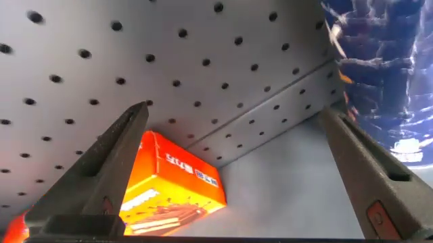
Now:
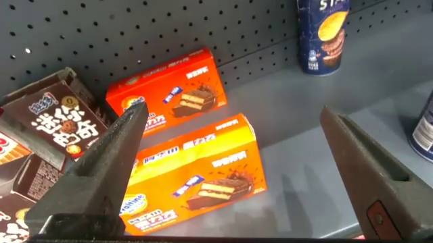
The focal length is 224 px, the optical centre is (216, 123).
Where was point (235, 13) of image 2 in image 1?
[188, 47]
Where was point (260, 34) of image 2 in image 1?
[266, 69]
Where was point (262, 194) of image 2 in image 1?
out of view
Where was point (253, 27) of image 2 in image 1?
[244, 61]
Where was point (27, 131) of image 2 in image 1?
out of view
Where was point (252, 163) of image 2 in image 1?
out of view
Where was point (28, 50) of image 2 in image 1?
out of view
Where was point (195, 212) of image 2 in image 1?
out of view
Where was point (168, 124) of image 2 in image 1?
out of view
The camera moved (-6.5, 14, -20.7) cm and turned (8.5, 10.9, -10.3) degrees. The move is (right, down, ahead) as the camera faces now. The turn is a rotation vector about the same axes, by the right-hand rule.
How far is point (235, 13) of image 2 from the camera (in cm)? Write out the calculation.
In image 1: (188, 47)
Lens distortion: small
Without the rotation = (188, 47) rotated by (-8.5, -10.9, 10.3) degrees = (157, 73)
Parallax in x = 157 - 235 = -78 px
Pixels from centre = 157 - 216 = -59 px
Depth = (focal length * move right - pixels from centre * move ahead) / parallax = (224 * (-6.5) - (-59) * (-20.7)) / (-78) = (-1456 - 1221.3) / (-78) = -2677.3 / (-78) = 34.3 cm
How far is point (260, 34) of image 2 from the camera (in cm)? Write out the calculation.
In image 1: (266, 69)
Lens distortion: small
Without the rotation = (266, 69) rotated by (-8.5, -10.9, 10.3) degrees = (228, 110)
Parallax in y = 110 - 34 = 76 px
Pixels from centre = 110 - 123 = -13 px
Depth = (focal length * move down - pixels from centre * move ahead) / parallax = (224 * 14 - (-13) * (-20.7)) / 76 = (3136 - 269.1) / 76 = 2866.9 / 76 = 37.7 cm
